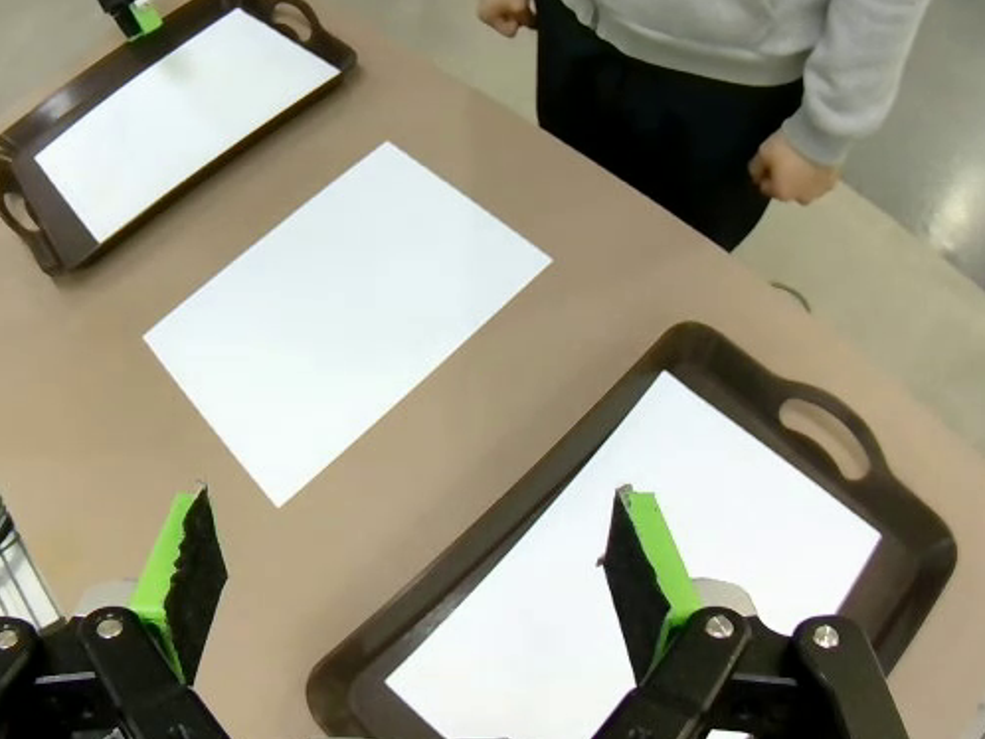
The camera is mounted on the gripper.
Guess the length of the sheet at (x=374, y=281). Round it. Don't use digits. twenty-nine centimetres
